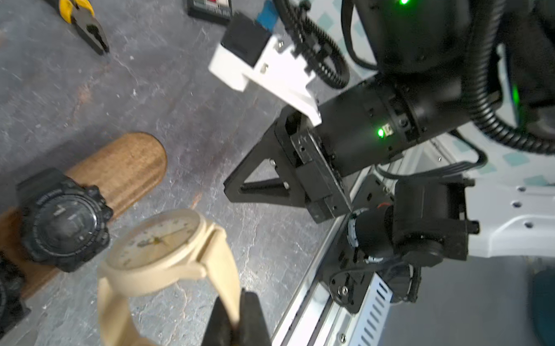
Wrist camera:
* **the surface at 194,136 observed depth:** 33.9 cm
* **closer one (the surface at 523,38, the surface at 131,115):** The surface at 523,38
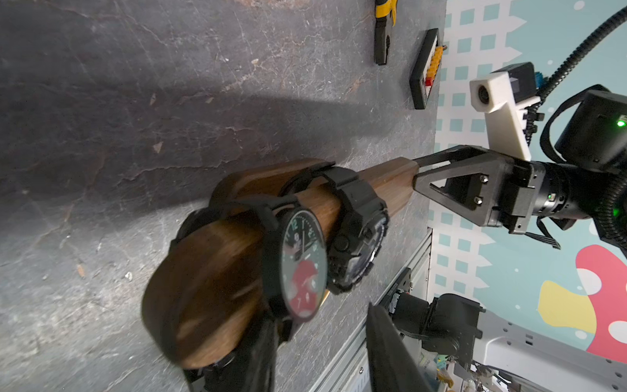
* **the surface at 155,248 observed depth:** 15.6 cm
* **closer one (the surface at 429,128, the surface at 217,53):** The surface at 217,53
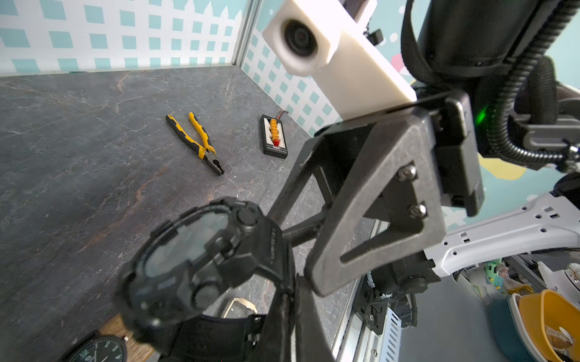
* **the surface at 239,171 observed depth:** 47.3 cm
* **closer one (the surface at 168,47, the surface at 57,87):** The surface at 57,87
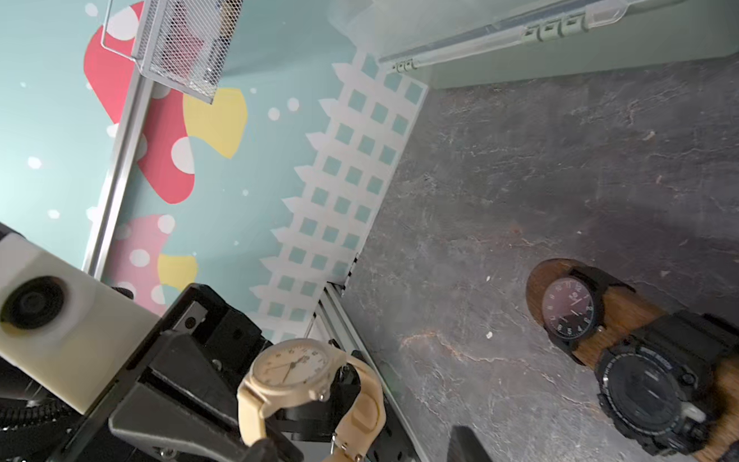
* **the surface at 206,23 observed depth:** 46.7 cm
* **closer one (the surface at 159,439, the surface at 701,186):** The surface at 159,439
